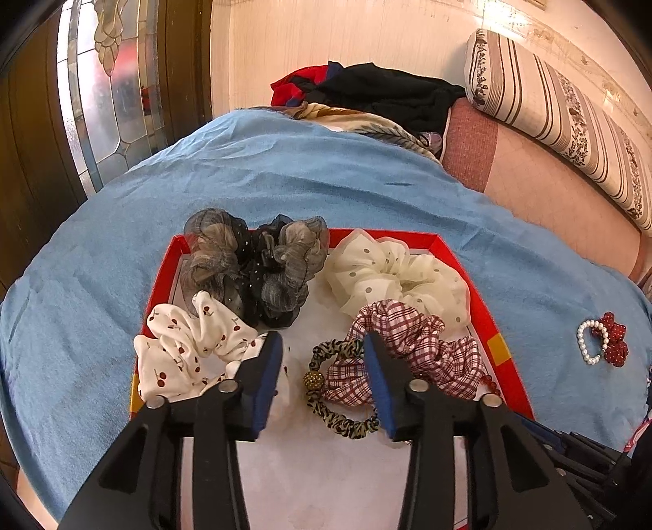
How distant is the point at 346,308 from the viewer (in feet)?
0.546

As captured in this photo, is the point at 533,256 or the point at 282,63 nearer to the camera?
the point at 533,256

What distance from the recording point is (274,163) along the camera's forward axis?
0.370 metres

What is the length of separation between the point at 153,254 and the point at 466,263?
1.143ft

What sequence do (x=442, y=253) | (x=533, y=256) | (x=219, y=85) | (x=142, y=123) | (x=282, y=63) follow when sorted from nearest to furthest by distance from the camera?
(x=442, y=253)
(x=533, y=256)
(x=142, y=123)
(x=282, y=63)
(x=219, y=85)

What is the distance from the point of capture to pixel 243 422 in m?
0.063

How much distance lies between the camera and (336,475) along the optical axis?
0.113 m

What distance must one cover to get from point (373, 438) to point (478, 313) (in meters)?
0.140

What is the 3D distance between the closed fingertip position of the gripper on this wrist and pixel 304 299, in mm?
40

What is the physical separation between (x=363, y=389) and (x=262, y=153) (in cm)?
39.5

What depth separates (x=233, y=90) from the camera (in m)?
0.782

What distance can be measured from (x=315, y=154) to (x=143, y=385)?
0.405m

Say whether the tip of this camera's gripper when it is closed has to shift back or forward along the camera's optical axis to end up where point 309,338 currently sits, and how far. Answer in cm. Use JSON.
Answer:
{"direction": "forward", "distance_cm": 4.3}

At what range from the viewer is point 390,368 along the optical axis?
87mm

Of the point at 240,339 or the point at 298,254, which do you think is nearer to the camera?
the point at 240,339

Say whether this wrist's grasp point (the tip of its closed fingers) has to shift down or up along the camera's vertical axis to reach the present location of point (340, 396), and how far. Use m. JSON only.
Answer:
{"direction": "down", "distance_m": 0.034}

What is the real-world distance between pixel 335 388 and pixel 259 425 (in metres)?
0.073

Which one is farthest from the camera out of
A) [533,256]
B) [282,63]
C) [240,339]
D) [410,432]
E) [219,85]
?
[219,85]

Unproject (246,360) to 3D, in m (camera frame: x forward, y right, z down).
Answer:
(0.091, -0.031, 0.034)

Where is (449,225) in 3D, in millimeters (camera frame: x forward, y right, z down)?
(297, 164, -63)

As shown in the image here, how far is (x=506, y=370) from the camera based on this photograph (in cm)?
15.1

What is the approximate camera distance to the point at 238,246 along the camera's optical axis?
163 millimetres

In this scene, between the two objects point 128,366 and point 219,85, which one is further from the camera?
point 219,85

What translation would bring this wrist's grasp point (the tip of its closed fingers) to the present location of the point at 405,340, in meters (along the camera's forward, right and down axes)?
(-0.010, 0.042, 0.000)

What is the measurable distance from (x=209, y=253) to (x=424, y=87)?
64.6 cm

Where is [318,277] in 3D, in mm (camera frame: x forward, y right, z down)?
(210, -5, 4)

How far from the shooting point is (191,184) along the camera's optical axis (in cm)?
31.2
